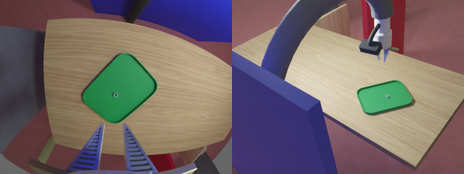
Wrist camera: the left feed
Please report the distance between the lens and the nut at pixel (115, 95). 32.9 centimeters
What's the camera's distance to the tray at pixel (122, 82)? 32.0 centimeters
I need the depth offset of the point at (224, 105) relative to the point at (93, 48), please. 9.2 centimeters
